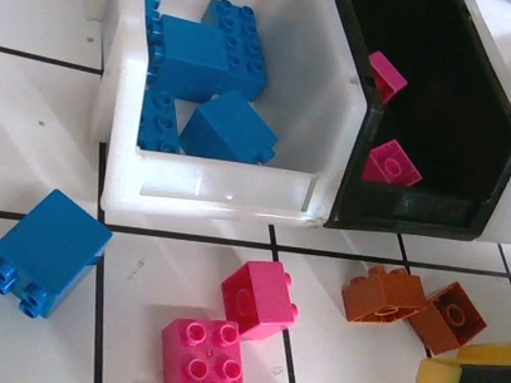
Query: left or right: which way does the black container at (452, 121) go to reach the blue lego at (50, 249)?
Result: Left.
Query: The white container at (313, 104) is where the blue lego at (50, 249) has to end up. Which way does it move, left or right?
Result: Right.
Query: Is the blue lego at (50, 249) more than 3 centimeters wide? Yes or no?
Result: Yes.
Query: To reach the white container at (313, 104) in this image, which way should the blue lego at (50, 249) go vertically?
Result: Up.
Query: Okay, so there's the black container at (452, 121). Is the blue lego at (50, 249) closer to the camera than that, or farther?
Result: Closer.
Query: is the black container at (452, 121) down or up from the blue lego at (50, 249) in the photo? one word answer
Result: Up.
